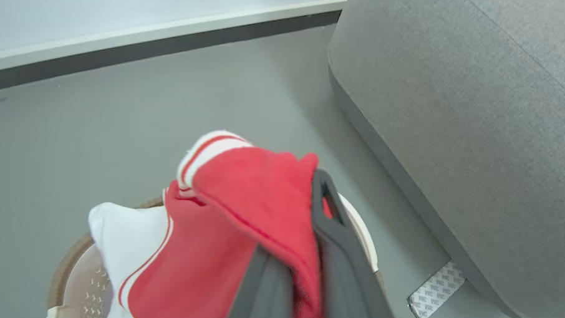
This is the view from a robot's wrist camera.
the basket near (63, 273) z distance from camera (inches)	11.0
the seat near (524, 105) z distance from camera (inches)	12.0
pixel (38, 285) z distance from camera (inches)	15.4
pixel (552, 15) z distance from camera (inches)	12.3
